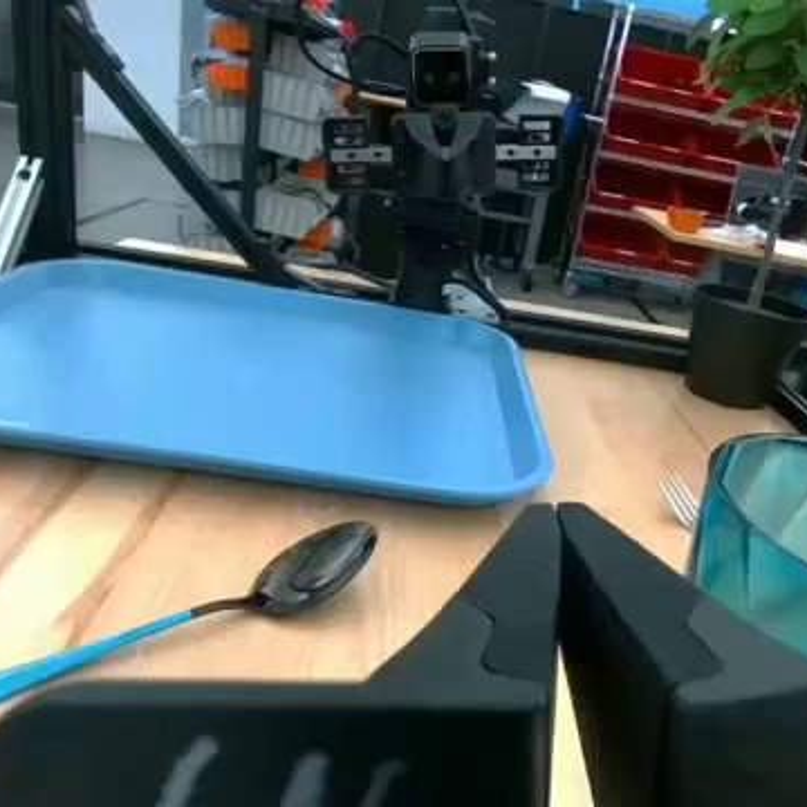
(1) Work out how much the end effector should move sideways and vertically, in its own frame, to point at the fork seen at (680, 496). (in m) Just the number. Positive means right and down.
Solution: [0.124, 0.173]
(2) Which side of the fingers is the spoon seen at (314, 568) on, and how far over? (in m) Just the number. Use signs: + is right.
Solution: -0.086
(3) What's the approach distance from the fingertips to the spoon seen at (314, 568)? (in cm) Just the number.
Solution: 18.4
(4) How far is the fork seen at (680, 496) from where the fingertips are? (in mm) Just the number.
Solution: 401
